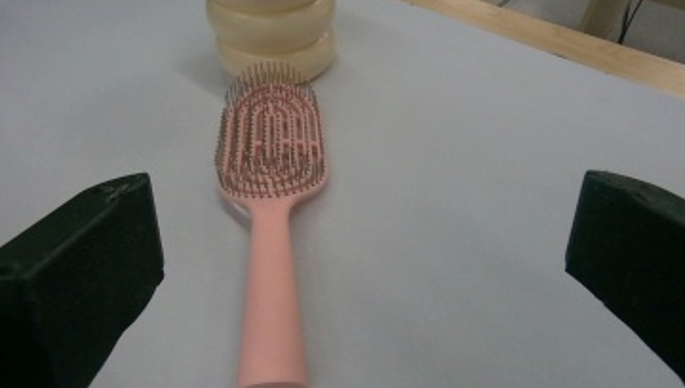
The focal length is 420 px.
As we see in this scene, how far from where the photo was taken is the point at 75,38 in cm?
39.6

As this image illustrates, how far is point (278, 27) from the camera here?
29.8cm

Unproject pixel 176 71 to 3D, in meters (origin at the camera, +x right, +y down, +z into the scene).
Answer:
(-0.146, -0.108, 0.359)

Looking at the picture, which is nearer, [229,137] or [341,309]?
[341,309]

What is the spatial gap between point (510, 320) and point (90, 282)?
0.650ft

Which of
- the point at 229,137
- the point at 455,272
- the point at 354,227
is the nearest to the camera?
the point at 455,272

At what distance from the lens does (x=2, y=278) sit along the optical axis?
0.174ft

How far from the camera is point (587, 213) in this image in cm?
8.5

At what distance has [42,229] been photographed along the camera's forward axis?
6.6cm

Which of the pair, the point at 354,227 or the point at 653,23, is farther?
the point at 653,23

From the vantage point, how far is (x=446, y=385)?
191mm

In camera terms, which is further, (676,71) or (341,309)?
(676,71)

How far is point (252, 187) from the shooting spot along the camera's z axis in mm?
246

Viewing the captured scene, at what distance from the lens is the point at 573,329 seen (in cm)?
20.7

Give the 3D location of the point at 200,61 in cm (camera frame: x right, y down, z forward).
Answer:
(-12.8, -12.0, 37.0)

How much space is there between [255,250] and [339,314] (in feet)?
0.179

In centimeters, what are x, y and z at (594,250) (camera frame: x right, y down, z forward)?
(5.1, 1.1, 8.4)

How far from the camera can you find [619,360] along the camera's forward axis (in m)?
0.196

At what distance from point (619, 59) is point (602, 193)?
0.417m

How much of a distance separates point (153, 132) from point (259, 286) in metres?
0.175

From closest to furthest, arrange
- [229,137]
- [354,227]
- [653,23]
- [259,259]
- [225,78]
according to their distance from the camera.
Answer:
[259,259], [354,227], [229,137], [225,78], [653,23]

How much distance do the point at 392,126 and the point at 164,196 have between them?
0.169 metres

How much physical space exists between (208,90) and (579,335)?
1.011 ft
